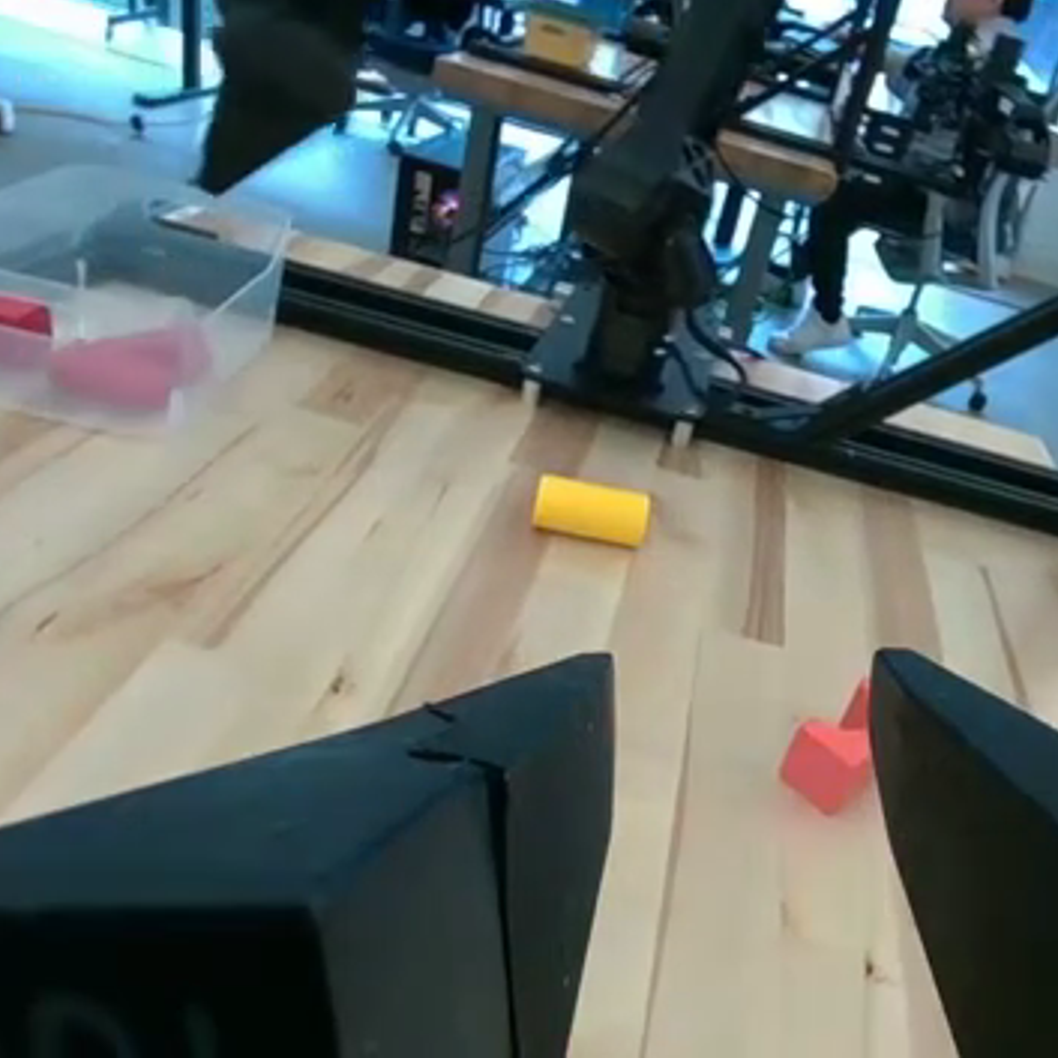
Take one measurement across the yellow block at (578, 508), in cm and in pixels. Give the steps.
Actual span ≈ 6.1 cm
Edge pixels: (535, 500), (647, 522)
Span in pixels = √((647 - 535)² + (522 - 500)²) = 114 px
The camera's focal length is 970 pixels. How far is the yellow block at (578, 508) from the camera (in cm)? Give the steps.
Distance = focal length · actual span / span in pixels = 970 · 6.1 / 114 = 51.9 cm
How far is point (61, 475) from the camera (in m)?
0.472
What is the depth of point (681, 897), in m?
0.352
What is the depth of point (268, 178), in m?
3.332
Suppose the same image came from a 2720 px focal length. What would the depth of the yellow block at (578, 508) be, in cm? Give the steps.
Distance = focal length · actual span / span in pixels = 2720 · 6.1 / 114 = 145.5 cm
